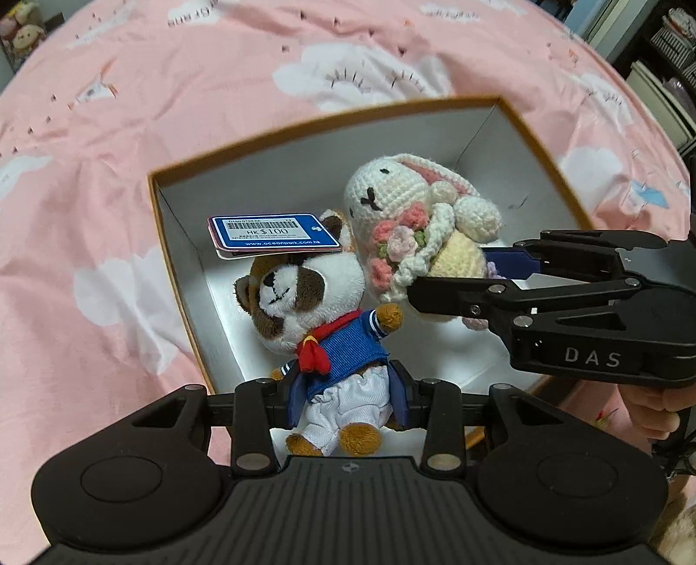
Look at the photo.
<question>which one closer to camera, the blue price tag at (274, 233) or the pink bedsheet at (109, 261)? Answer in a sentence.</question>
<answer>Between the blue price tag at (274, 233) and the pink bedsheet at (109, 261), the one more in the foreground is the blue price tag.</answer>
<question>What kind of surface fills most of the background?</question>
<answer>Pink fabric with a cloud pattern</answer>
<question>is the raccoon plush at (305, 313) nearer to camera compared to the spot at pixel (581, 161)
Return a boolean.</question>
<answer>True</answer>
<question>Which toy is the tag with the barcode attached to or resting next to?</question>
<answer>The brown and white plush animal</answer>
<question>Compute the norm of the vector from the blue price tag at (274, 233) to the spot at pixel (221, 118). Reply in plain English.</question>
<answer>Straight-line distance, the blue price tag at (274, 233) to the spot at pixel (221, 118): 235 millimetres.</answer>
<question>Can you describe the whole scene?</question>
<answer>An open box with a pale interior and brown edges sits on pink, cloud-patterned fabric, holding a brown and white plush animal in a blue top and a white crocheted bunny with pink flowers. A black gripper reaches in from the bottom with its jaws on either side of the brown and white plush. Another black gripper marked DAS, with a hand behind it, comes in from the right beside the bunny.</answer>
